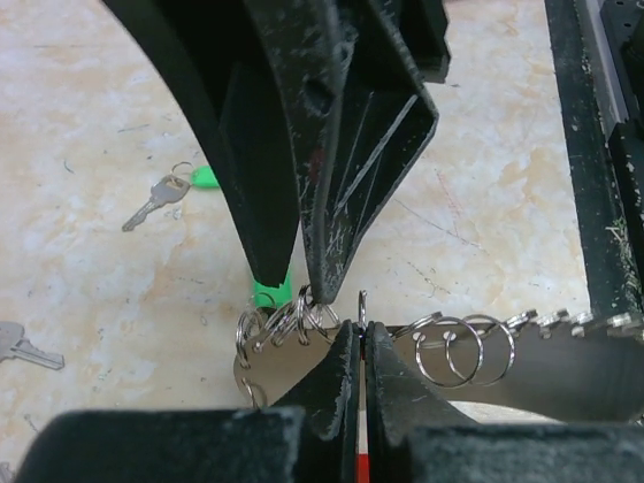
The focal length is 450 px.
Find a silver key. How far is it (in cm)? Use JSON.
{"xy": [170, 189], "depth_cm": 31.2}
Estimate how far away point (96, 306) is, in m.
0.26
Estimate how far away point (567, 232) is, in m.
0.29
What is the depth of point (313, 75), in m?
0.11
